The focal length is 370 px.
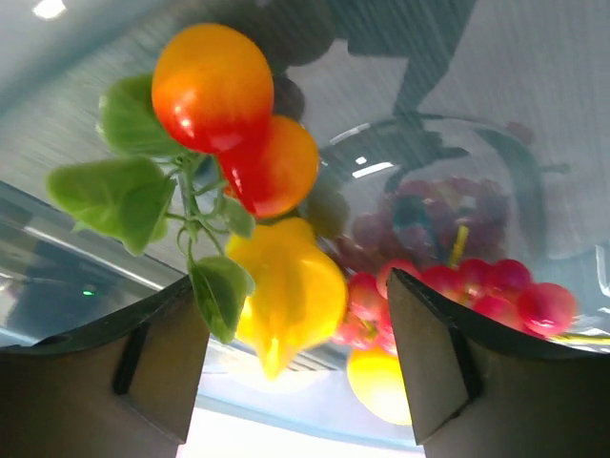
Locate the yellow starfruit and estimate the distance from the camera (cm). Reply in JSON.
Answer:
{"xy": [291, 281], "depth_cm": 15.6}

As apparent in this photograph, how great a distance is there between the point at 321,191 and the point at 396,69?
65 mm

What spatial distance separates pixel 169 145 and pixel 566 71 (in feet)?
0.37

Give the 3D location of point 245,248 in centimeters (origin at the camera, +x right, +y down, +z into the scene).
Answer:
(-2.4, 0.8, 14.9)

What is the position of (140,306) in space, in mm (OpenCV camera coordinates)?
(-45, 21, 100)

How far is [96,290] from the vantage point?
0.26 m

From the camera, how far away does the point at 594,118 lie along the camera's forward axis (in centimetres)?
11.5

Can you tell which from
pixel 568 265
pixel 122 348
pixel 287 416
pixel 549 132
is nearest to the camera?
pixel 122 348

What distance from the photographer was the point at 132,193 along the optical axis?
4.04 inches

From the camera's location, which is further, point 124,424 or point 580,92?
point 580,92

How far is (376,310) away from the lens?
0.564ft

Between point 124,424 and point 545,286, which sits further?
point 545,286

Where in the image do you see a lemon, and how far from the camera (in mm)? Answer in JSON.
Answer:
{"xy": [381, 381], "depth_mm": 211}

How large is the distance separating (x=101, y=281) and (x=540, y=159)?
27.5 centimetres

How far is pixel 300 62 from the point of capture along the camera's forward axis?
110mm

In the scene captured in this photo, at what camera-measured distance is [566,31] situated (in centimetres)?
9.4

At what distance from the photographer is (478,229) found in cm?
17.4

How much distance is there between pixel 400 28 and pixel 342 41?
0.052 ft

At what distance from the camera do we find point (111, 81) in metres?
0.12
